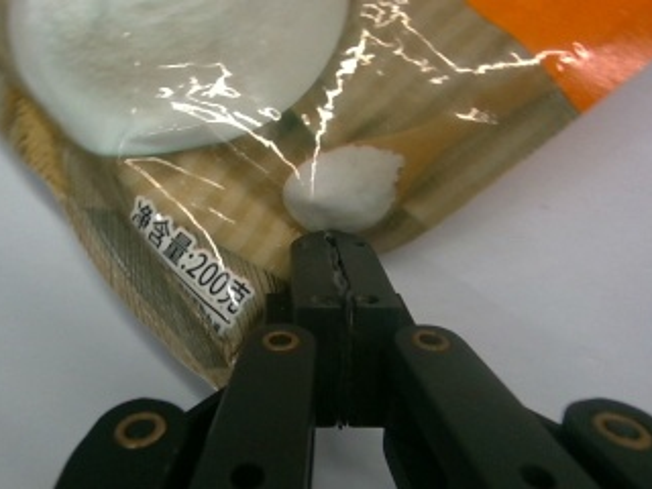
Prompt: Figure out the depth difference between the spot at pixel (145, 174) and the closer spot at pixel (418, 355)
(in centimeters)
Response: 3

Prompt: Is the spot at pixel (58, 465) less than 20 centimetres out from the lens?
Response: yes

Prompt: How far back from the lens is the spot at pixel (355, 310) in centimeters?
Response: 8

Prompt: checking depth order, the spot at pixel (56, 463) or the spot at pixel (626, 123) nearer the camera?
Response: spot at pixel (56, 463)

